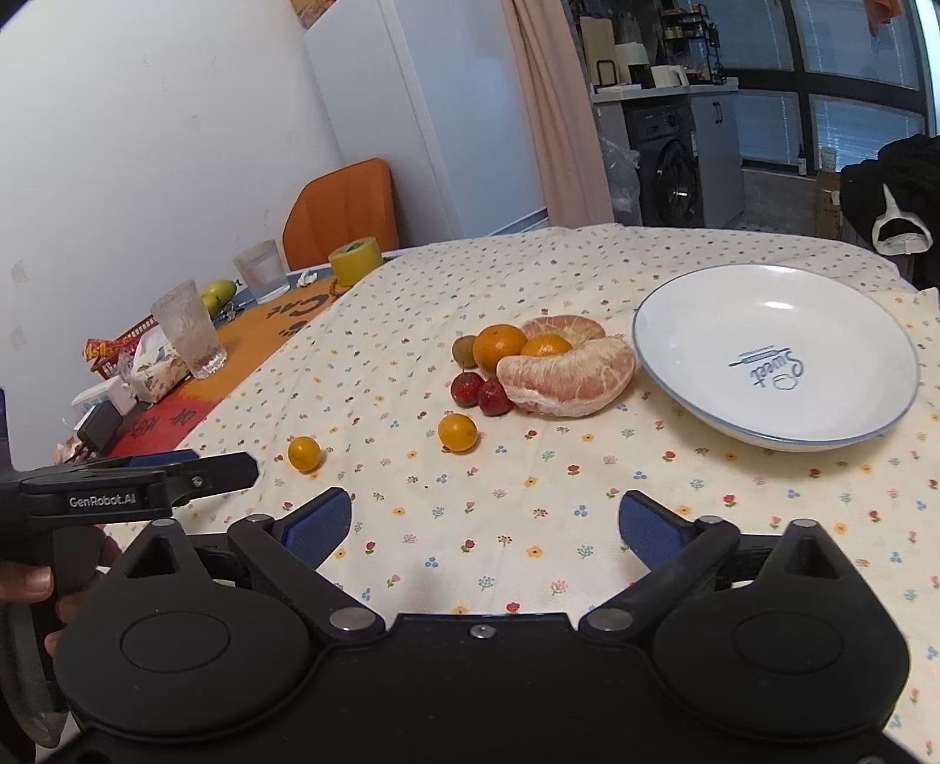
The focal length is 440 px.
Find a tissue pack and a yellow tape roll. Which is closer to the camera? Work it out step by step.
Tissue pack: pixel (154, 368), depth: about 50.5 cm
Yellow tape roll: pixel (354, 261), depth: about 61.4 cm
Comparison: 50.5 < 61.4
Closer to the camera: tissue pack
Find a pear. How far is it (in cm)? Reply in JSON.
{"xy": [218, 288], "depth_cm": 78.6}
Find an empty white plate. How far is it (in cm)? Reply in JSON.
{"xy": [776, 359], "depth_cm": 25.9}
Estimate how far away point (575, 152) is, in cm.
117.7
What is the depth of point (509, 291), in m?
0.450
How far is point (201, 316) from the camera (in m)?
0.497
